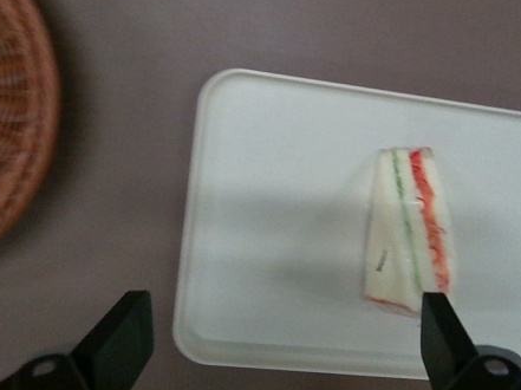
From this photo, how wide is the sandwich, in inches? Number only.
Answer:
3.1
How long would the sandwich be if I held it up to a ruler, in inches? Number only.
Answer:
6.0
